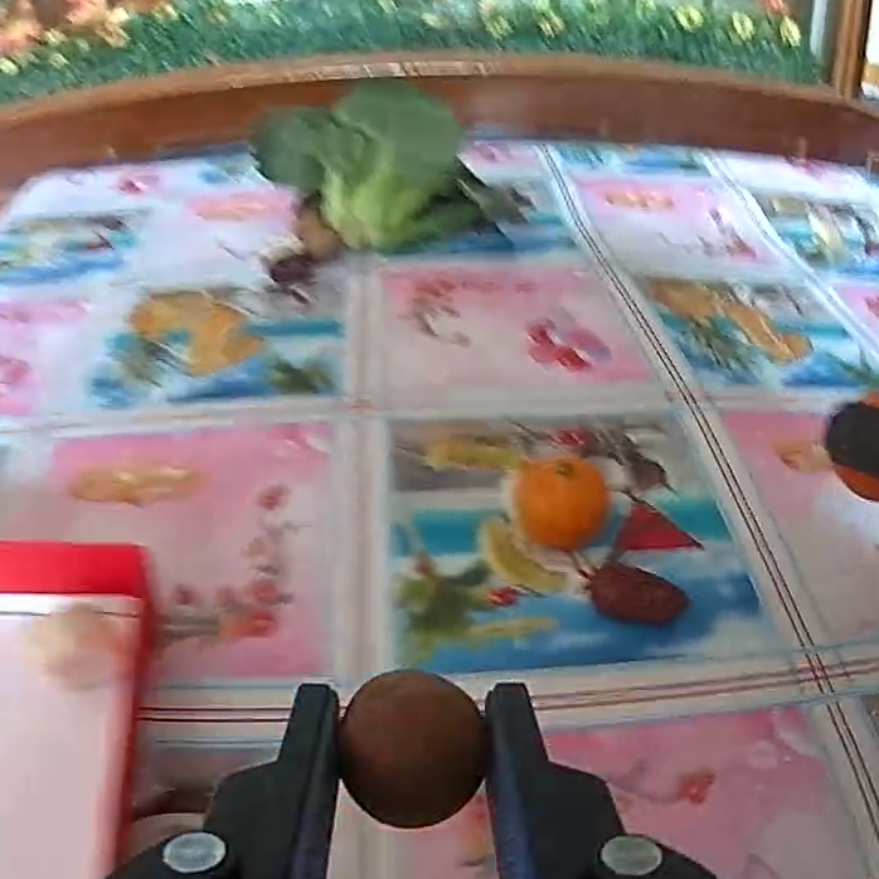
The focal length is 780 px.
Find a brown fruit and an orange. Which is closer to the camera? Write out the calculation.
Brown fruit: at (411, 739), depth ≈ 11.3 cm
Orange: at (557, 495), depth ≈ 24.3 cm
Comparison: 11.3 < 24.3
Closer to the camera: brown fruit
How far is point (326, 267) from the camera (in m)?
0.422
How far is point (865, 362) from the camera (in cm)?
35.2
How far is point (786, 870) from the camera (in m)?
0.166
